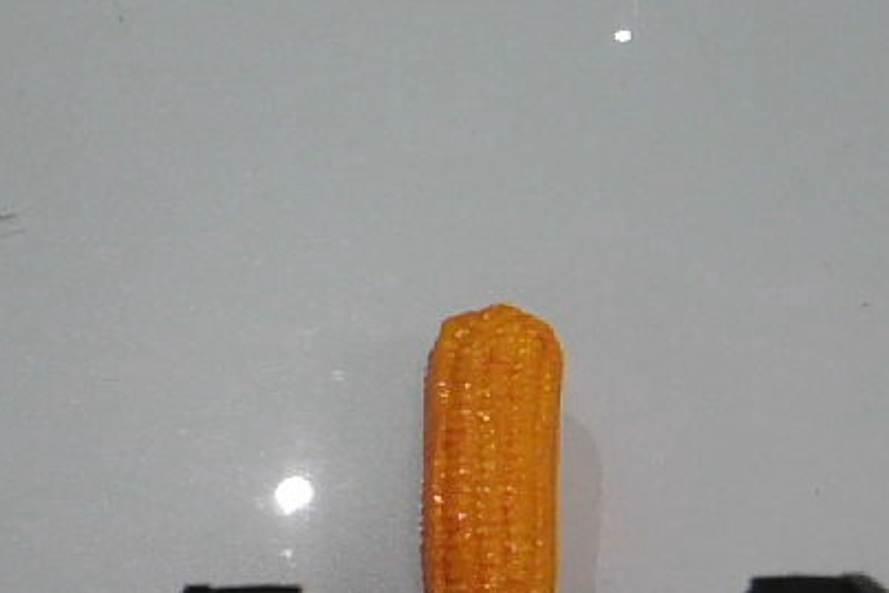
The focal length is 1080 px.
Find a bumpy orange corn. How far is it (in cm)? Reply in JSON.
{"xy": [495, 362], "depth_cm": 34.4}
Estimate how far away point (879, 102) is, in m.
0.467
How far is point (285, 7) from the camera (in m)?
0.525
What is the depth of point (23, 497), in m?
0.372
